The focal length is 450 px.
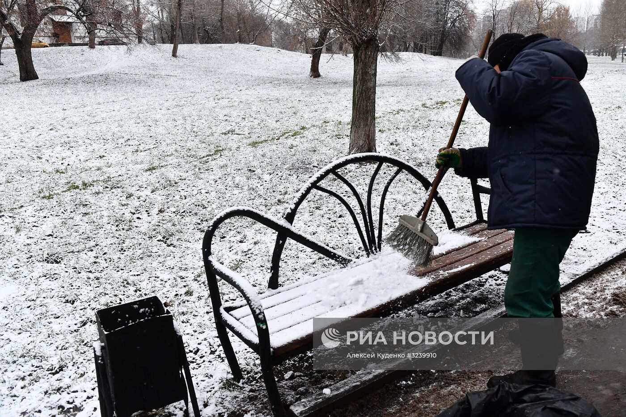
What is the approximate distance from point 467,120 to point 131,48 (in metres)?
25.0

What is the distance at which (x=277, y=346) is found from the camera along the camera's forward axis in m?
2.16

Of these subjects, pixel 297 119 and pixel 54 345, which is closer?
pixel 54 345

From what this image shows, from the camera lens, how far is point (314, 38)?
43.9 ft

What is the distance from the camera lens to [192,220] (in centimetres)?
512

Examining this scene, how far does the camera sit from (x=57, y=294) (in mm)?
3760

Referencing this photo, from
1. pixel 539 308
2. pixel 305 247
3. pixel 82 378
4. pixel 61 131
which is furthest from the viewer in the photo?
pixel 61 131

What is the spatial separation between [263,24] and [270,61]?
22021 millimetres

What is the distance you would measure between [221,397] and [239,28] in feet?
146

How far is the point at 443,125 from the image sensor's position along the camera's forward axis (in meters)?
9.16

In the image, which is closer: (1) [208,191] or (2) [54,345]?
(2) [54,345]

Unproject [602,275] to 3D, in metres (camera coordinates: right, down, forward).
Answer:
(2.45, 0.57, 3.78)

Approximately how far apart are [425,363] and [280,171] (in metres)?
4.13

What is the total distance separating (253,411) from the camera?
2.47 meters

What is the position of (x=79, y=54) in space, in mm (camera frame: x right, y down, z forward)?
(-14324, -9458, 27391)

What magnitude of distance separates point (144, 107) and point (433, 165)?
32.0ft

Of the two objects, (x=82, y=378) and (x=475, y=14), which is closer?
(x=82, y=378)

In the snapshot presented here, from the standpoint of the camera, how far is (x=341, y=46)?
35.2 ft

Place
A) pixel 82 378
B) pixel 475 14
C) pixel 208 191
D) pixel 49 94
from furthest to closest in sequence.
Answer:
1. pixel 475 14
2. pixel 49 94
3. pixel 208 191
4. pixel 82 378

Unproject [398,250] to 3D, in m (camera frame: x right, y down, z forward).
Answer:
(0.58, 0.29, 3.02)

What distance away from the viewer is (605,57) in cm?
5412

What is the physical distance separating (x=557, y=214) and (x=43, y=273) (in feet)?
13.7

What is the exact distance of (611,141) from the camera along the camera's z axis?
7.79m
